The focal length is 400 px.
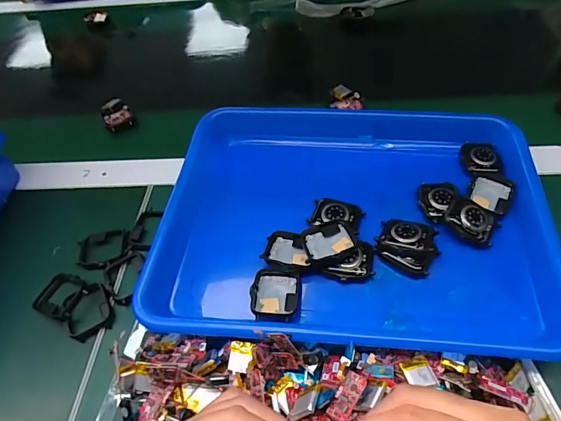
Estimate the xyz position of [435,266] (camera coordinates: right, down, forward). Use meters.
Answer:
(0.128, 0.046, 0.318)

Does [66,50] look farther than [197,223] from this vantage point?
Yes

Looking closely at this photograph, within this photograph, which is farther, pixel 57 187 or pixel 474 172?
pixel 57 187

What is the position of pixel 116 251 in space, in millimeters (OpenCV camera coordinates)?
(-152, 38, 381)

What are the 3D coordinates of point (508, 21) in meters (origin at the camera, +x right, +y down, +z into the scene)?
(0.517, -0.428, 0.862)

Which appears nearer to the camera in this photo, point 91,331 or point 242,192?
point 91,331

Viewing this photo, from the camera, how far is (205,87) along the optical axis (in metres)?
1.051

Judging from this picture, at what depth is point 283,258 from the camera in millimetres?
332

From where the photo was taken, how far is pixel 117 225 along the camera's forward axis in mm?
419

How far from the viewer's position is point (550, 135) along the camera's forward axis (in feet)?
2.977

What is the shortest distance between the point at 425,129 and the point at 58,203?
1.292 ft

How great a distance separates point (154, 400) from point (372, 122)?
0.319 m

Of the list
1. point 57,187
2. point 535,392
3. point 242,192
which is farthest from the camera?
point 57,187

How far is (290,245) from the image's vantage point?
0.343 m

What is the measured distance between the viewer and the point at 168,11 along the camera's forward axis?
82.0 centimetres

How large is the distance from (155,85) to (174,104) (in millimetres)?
71

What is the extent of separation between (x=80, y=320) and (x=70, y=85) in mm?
1395

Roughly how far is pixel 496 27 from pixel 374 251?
0.815m

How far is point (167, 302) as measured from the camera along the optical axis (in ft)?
1.057

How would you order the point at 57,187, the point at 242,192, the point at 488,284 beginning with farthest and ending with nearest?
the point at 57,187
the point at 242,192
the point at 488,284

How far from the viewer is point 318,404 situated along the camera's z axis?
244 mm

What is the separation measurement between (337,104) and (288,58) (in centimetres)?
69.9

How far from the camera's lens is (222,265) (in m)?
0.367
